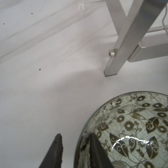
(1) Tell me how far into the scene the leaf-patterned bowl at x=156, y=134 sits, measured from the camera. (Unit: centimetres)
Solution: 11.2
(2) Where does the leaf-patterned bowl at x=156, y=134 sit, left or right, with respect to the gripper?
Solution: right
